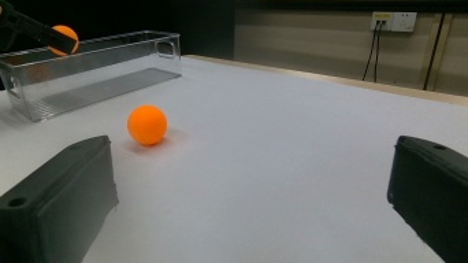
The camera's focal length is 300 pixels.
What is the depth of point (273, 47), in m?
1.796
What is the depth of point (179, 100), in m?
0.425
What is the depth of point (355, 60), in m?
1.511
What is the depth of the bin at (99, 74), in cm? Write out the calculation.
Real size ≈ 25.5 cm
Edges: (5, 90), (180, 61)
Size in pixels = √((180 − 5)² + (90 − 61)²) = 177 px
Depth = focal length × real size / size in pixels = 300 × 25.5 / 177 = 43.2 cm
